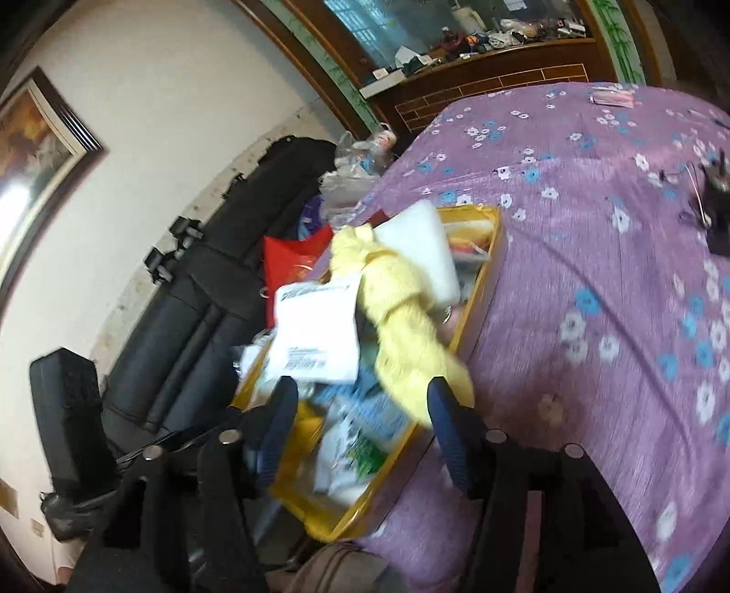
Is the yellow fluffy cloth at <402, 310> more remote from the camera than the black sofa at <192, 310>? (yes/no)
No
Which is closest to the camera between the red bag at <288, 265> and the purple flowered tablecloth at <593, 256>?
The purple flowered tablecloth
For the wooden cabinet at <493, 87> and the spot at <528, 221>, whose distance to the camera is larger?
The wooden cabinet at <493, 87>
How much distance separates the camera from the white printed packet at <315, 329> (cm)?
About 18.3 cm
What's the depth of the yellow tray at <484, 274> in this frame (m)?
About 0.191 m
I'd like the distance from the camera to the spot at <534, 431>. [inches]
About 5.6 in
